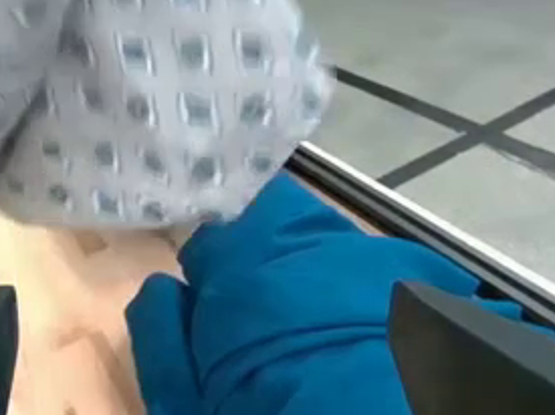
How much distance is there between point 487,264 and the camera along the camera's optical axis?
47.8cm

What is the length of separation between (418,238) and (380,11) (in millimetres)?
2902

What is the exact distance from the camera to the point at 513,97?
2.393 m

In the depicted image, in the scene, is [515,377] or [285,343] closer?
[515,377]

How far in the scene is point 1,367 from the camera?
0.092m

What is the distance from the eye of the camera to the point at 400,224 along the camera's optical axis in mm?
529

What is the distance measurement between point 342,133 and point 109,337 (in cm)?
196.7

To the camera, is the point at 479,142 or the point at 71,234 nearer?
the point at 71,234

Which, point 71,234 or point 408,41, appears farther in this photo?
point 408,41

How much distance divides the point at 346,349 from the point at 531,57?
2478mm

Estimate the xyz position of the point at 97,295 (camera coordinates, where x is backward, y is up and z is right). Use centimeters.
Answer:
(-54.1, -7.5, -15.3)

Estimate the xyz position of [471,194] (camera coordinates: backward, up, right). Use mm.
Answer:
(-2010, 37, 539)

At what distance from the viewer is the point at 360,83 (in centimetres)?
269.4

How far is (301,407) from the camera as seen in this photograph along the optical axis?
0.326m

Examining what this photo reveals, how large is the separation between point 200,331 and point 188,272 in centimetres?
8.0

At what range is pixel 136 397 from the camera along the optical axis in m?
0.447

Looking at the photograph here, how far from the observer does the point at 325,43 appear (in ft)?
10.022
